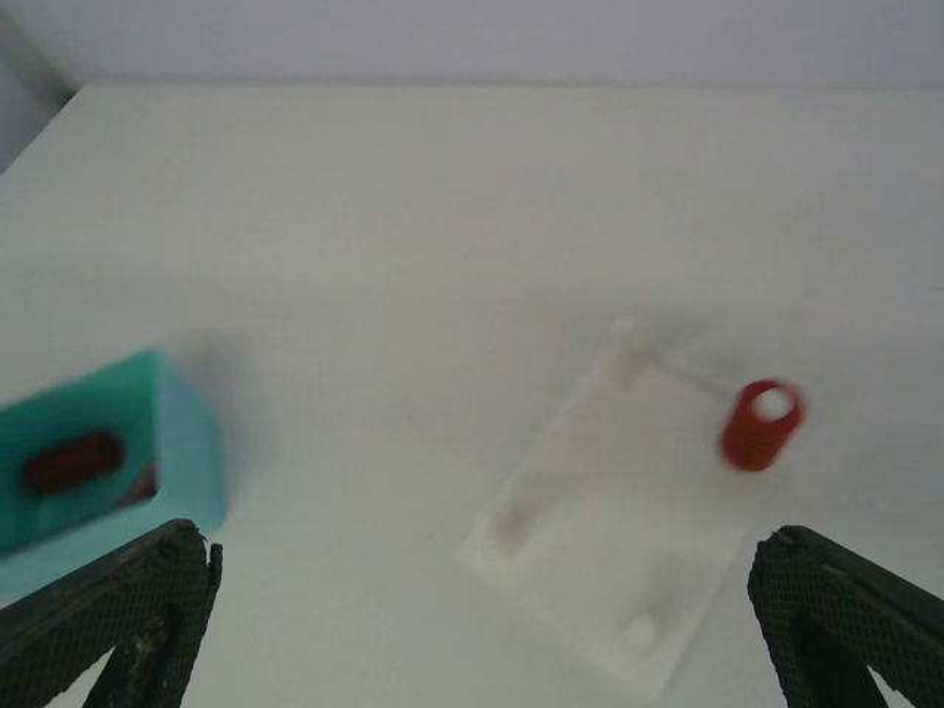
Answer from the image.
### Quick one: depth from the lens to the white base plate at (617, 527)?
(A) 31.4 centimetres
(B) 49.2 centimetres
(A) 31.4 centimetres

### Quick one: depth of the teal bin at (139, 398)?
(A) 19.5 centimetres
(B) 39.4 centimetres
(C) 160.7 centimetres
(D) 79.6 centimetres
(B) 39.4 centimetres

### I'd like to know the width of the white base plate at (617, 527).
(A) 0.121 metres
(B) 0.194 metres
(A) 0.121 metres

